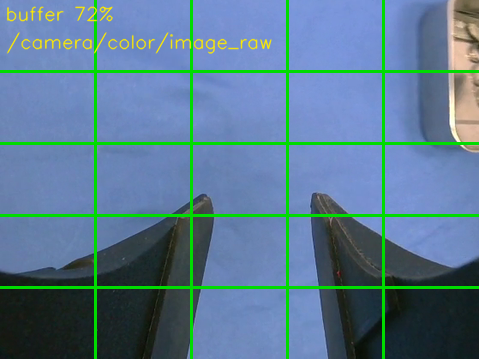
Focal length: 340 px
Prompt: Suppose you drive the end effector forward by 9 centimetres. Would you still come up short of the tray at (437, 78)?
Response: Yes.

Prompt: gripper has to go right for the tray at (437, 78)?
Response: Yes.

